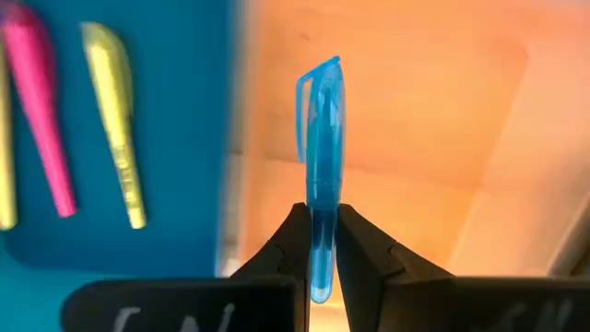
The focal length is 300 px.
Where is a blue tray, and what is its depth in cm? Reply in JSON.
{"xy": [180, 138], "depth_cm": 20.5}
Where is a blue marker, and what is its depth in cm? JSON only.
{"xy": [321, 185], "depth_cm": 9.8}
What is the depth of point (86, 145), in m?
0.20
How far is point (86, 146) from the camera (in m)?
0.20
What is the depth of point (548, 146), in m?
0.22
